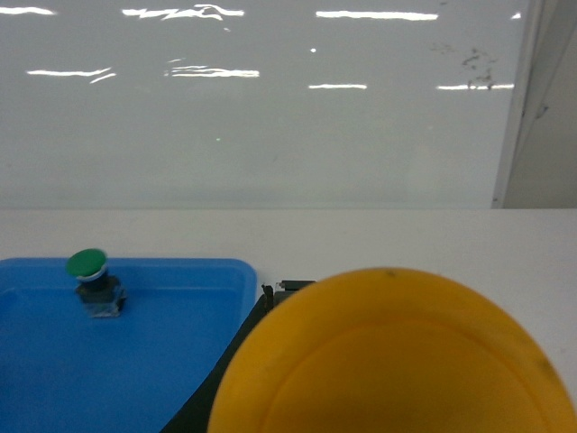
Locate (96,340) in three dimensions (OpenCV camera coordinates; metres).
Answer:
(-0.205, 0.119, 0.373)

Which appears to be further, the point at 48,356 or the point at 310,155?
the point at 310,155

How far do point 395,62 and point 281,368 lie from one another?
543 mm

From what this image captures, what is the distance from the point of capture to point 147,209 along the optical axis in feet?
1.93

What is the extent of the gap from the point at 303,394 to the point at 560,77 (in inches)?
25.26

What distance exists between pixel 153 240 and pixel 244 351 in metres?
0.48

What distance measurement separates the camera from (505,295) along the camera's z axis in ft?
1.43

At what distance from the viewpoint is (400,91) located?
1.747ft

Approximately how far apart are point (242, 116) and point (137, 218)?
0.724ft

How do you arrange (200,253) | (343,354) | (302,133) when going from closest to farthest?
(343,354), (200,253), (302,133)

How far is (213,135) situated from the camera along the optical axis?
551 millimetres

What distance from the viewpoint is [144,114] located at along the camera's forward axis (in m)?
0.54

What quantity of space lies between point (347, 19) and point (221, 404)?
0.54 metres

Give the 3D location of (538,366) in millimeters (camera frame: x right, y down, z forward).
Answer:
(42, 24, 62)

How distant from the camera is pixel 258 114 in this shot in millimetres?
539

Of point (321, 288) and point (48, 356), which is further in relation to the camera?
point (48, 356)

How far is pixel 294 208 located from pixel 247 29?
26.9cm

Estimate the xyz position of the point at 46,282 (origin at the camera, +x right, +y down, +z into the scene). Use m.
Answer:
(-0.293, 0.067, 0.425)

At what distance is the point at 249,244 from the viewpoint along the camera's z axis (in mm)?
498

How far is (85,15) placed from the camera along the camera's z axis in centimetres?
48.9

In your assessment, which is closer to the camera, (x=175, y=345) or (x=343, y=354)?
(x=343, y=354)

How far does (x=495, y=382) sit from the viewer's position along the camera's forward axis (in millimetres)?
60

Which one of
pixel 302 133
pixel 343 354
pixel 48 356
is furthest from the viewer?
pixel 302 133
